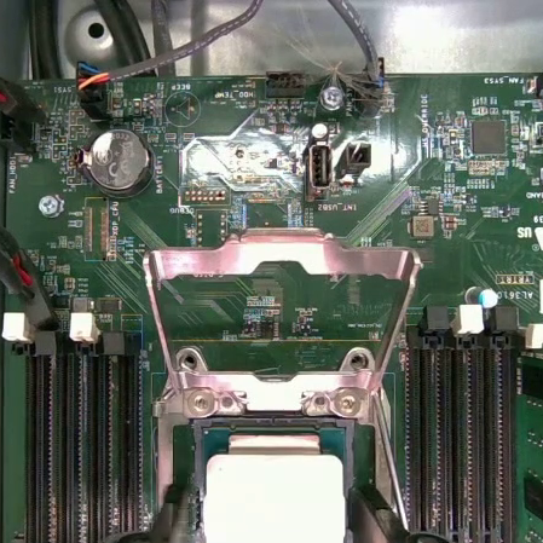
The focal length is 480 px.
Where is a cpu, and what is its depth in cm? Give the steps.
Location: (272, 514)
Endpoints: (202, 516), (345, 516)
Apparent size = 345 - 202 = 143 px
Physical size ≈ 4.4 cm
Distance from the camera = focal length × physical size / apparent size = 480 × 4.4 / 143 = 14.8 cm
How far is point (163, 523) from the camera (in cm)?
11.8
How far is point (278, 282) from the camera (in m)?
0.16
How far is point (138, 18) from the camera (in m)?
0.18
